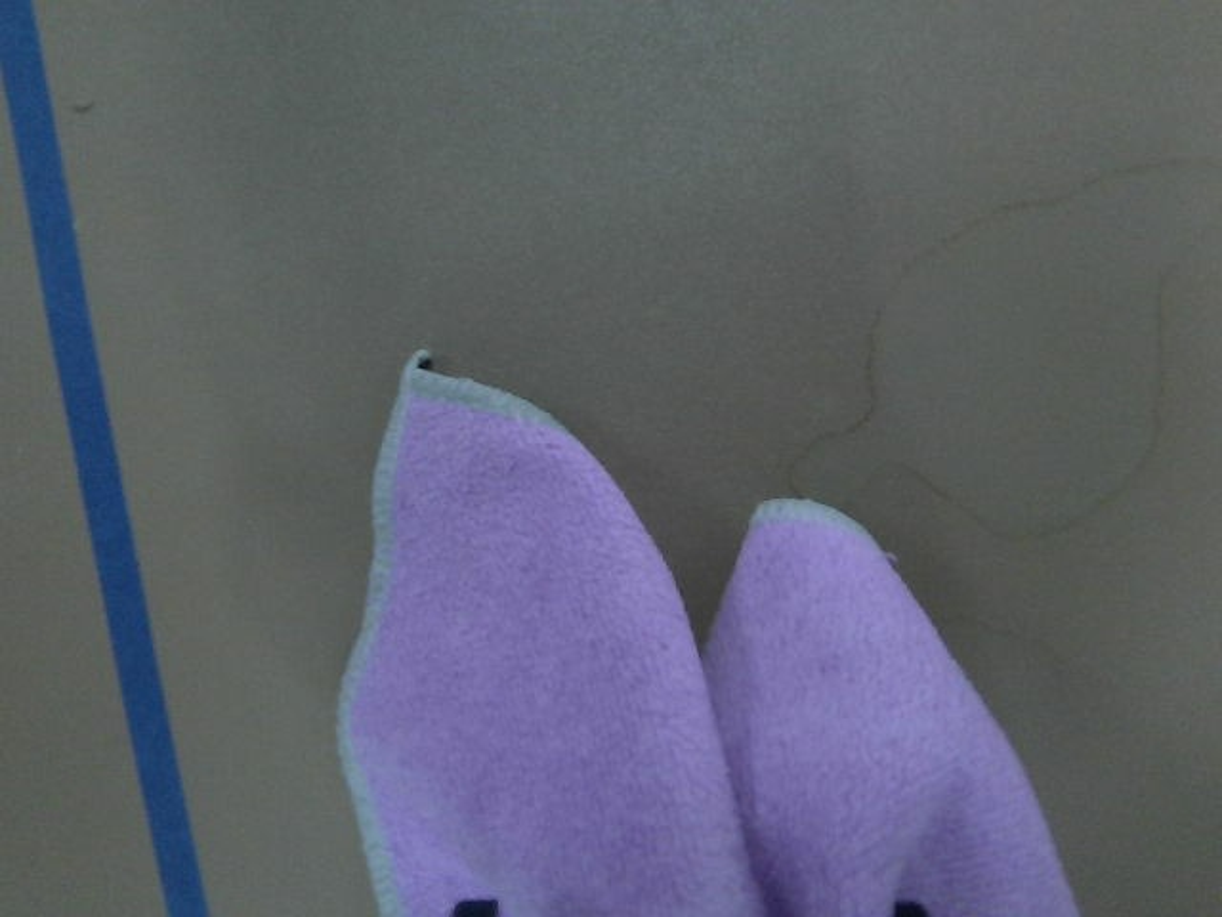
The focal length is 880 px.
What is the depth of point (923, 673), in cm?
15.8
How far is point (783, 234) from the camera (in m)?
0.186
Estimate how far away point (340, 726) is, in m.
0.190
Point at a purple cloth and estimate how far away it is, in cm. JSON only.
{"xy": [881, 784], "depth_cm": 14.5}
